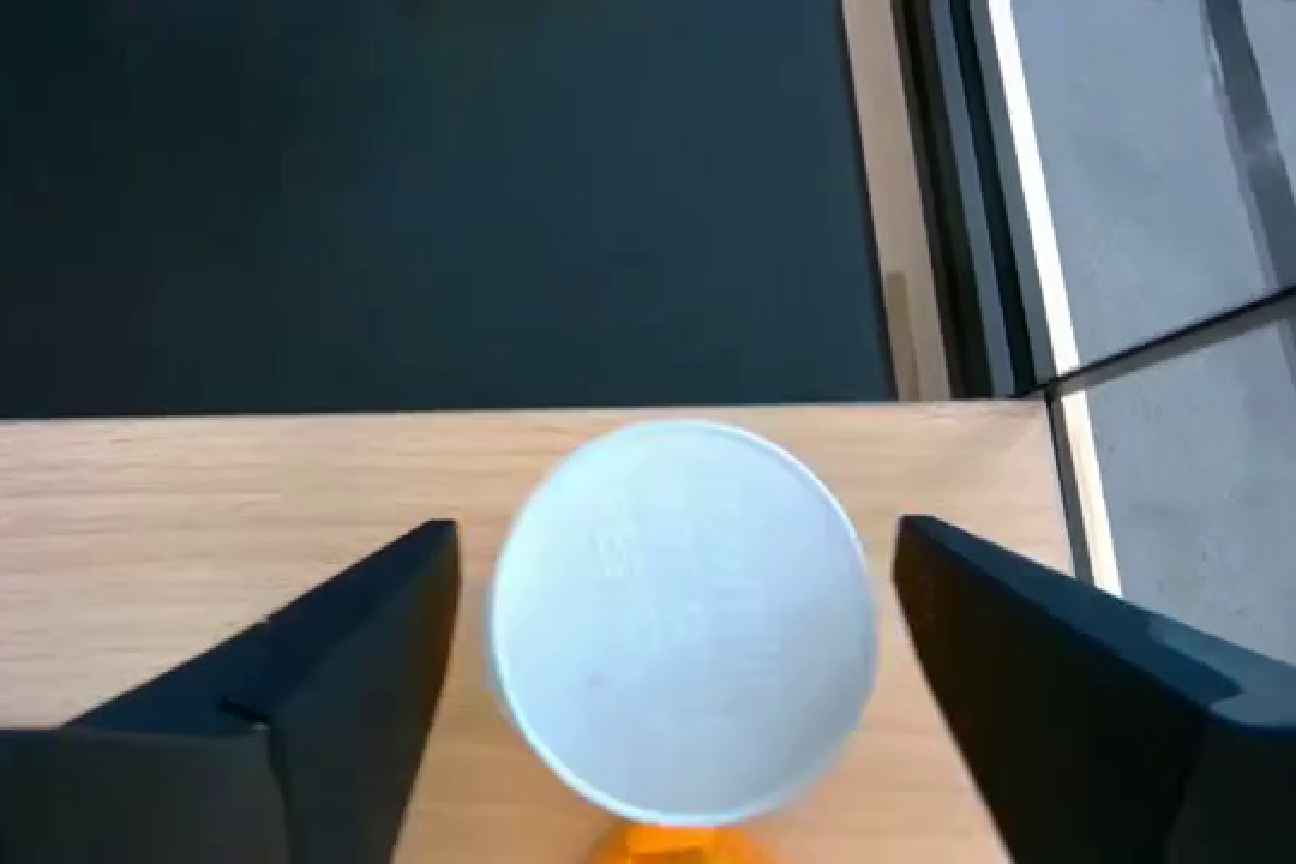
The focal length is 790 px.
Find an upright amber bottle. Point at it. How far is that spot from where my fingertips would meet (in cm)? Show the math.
Where the fingertips would meet: pixel (697, 561), depth ≈ 10.9 cm
Upright amber bottle: pixel (682, 630), depth ≈ 9.1 cm
Forward = object depth - fingertip depth = 9.1 - 10.9 = -1.8 cm
Right of the fingertips ≈ -0.3 cm
Down from the fingertips ≈ 0.5 cm
Straight-line distance = √(forward² + right² + down²) = √((-1.8)² + (-0.3)² + 0.5²) = 1.9 cm
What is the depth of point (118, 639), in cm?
14.5
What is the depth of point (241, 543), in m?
0.15
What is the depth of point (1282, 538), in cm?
101.4
